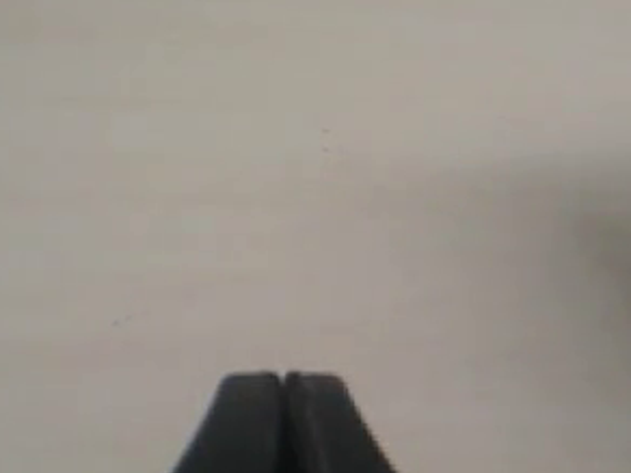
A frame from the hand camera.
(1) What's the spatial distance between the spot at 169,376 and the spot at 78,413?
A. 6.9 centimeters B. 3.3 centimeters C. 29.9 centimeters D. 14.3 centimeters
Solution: B. 3.3 centimeters
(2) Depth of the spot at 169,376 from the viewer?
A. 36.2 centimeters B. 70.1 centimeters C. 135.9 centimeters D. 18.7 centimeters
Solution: A. 36.2 centimeters
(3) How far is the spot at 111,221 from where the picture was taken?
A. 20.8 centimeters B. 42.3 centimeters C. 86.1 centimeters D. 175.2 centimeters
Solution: B. 42.3 centimeters
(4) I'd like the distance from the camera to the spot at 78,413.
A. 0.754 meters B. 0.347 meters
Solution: B. 0.347 meters
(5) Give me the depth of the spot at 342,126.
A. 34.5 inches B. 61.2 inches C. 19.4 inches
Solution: C. 19.4 inches
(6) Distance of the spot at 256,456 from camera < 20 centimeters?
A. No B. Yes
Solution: B. Yes
